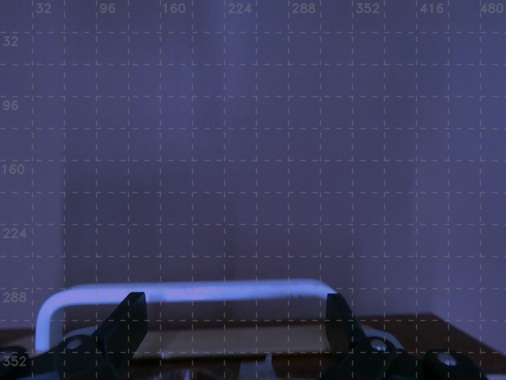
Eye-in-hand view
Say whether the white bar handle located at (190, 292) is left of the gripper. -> yep
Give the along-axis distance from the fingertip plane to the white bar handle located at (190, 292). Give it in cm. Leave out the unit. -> 1.2
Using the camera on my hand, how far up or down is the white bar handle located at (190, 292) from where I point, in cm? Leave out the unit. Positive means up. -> +0.4
